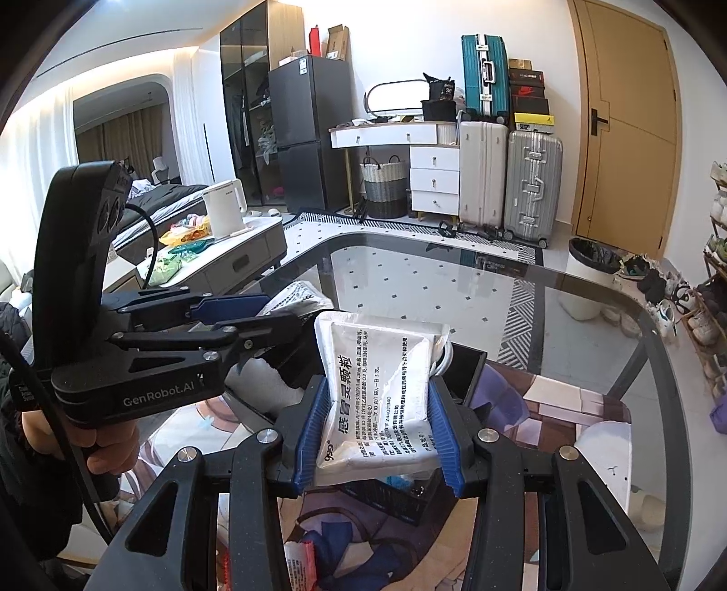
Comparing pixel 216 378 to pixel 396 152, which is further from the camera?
pixel 396 152

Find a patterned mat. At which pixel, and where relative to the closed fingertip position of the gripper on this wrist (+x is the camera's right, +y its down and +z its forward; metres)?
(568, 400), offset (0.194, 0.051, 0.097)

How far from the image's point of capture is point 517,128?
127.9 centimetres

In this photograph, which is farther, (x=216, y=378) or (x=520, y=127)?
(x=520, y=127)

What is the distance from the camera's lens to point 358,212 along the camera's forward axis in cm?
217.3

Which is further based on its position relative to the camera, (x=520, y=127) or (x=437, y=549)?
(x=520, y=127)

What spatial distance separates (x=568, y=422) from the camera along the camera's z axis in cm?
20.7

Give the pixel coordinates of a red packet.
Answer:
[300,564]

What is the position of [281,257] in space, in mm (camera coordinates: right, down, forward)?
(-410, -247, 1135)

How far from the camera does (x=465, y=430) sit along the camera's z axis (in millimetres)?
81

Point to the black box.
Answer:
(468, 368)

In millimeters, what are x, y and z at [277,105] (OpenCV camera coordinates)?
(-861, -1808, 1793)

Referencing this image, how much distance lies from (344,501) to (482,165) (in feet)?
5.939

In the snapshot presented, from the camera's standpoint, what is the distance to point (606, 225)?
1566 mm

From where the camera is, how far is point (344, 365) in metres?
0.121

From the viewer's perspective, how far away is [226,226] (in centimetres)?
98.4

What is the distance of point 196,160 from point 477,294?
3657 millimetres

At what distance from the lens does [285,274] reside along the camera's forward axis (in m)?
0.501

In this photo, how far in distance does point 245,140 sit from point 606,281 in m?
3.130

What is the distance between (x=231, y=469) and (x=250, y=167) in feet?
10.378
